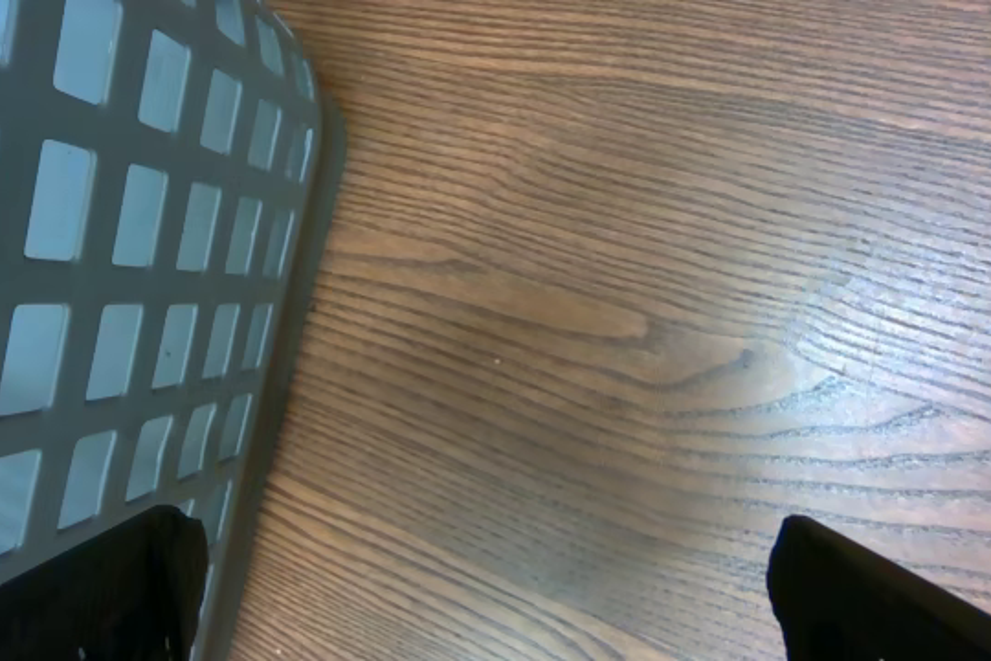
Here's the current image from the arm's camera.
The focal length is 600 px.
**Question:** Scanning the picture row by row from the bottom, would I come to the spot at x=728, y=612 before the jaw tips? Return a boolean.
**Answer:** true

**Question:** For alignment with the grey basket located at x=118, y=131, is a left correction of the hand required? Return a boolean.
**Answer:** true

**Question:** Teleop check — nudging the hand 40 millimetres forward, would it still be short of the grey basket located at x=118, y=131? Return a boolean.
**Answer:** true

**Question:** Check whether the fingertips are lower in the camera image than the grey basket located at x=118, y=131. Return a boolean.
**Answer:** true

